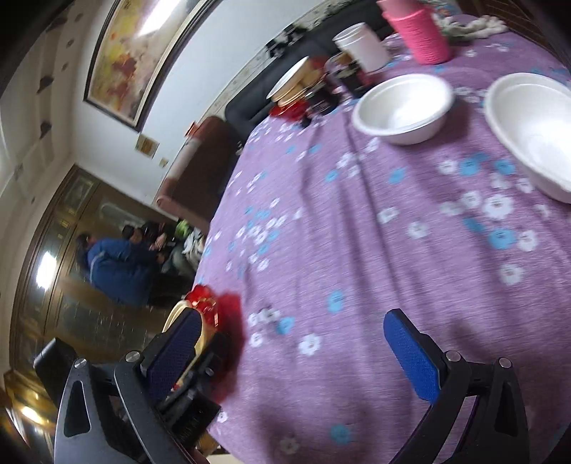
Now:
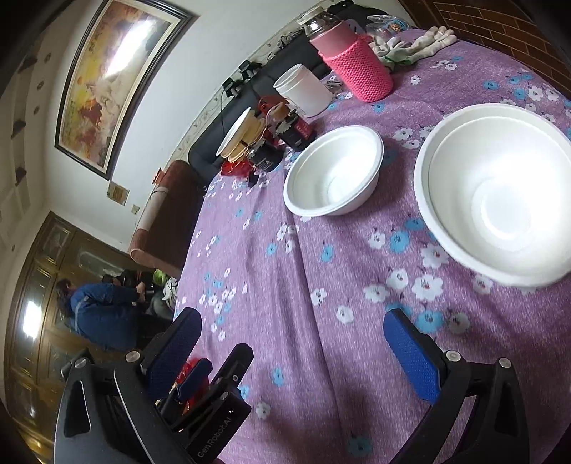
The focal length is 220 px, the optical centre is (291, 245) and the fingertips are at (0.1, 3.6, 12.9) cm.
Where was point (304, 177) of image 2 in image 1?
[374, 109]
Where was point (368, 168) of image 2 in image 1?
[440, 104]
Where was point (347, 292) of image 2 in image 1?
[420, 209]
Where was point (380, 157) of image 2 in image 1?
[450, 97]
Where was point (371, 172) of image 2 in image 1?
[444, 107]
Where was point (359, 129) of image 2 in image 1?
[427, 76]
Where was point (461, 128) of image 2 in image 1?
[518, 87]
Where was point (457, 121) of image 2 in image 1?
[517, 80]
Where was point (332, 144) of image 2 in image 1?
[401, 86]
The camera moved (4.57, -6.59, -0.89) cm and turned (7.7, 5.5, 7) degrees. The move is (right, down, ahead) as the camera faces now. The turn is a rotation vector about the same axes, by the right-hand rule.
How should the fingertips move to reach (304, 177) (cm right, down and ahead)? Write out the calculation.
Same point in image 1: (374, 109)
Lens distortion: too large to triangulate
Depth by eye ≈ 27.6 cm
Right of the camera ≈ 1.8 cm
Down from the camera ≈ -8.9 cm
Offset = (right, down, depth) − fingertips = (1.8, -8.9, 27.6) − (0.1, 3.6, 12.9) = (1.7, -12.5, 14.7) cm
If I closed now, would that point be between the fingertips? no
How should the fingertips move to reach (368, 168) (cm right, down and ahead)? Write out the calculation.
Same point in image 1: (440, 104)
Lens distortion: too large to triangulate
Depth by eye ≈ 23.5 cm
Right of the camera ≈ 9.0 cm
Down from the camera ≈ -9.0 cm
Offset = (right, down, depth) − fingertips = (9.0, -9.0, 23.5) − (0.1, 3.6, 12.9) = (8.9, -12.6, 10.6) cm
If I closed now, would that point be between the fingertips? no
